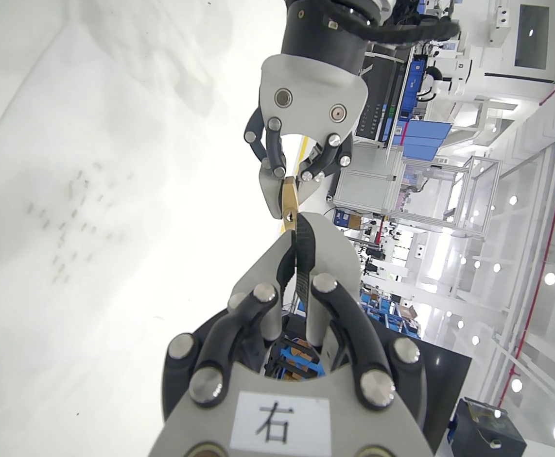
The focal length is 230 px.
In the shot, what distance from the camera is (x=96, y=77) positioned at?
0.674ft

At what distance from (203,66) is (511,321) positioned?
6260mm

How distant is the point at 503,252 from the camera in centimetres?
478.7

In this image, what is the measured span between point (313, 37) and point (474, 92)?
23.445ft

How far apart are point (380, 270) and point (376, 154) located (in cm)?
402.6

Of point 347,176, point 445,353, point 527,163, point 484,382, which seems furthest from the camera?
point 527,163

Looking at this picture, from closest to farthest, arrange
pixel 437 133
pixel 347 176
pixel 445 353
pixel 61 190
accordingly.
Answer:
pixel 61 190 < pixel 445 353 < pixel 347 176 < pixel 437 133

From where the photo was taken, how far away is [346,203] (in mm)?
3412

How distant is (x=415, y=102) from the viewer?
2557mm

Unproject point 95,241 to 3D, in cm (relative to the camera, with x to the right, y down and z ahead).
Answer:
(-19.0, 1.4, 24.2)

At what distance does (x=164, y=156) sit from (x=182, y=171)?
0.03 metres

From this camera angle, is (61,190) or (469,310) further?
(469,310)

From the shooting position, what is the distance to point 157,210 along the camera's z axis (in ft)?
0.97

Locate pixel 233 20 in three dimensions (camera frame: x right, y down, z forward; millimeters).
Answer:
(-62, -296, 316)

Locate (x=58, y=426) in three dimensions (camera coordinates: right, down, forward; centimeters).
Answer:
(-25.7, 23.1, 24.3)

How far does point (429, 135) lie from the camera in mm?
5781

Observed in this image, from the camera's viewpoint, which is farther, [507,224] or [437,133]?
[437,133]

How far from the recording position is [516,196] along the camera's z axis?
478.8 centimetres

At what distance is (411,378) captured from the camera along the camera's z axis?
64 millimetres

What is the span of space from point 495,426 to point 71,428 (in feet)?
12.56

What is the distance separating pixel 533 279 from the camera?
12.682 feet

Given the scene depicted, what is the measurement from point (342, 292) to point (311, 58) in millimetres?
144

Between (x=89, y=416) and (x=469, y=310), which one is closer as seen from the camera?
(x=89, y=416)
